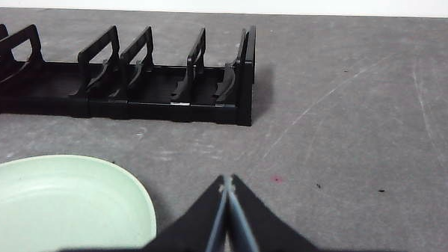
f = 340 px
<question>does the gripper need to shift right to line up with the green plate near x=58, y=220</question>
<answer>Nope</answer>
<question>Relative to the claw's center line in the wrist camera, how far up or down is the green plate near x=58, y=220?</question>
<answer>Down 101 millimeters</answer>
<question>At what distance from the camera does the green plate near x=58, y=220 appear?</question>
<answer>About 270 millimeters</answer>
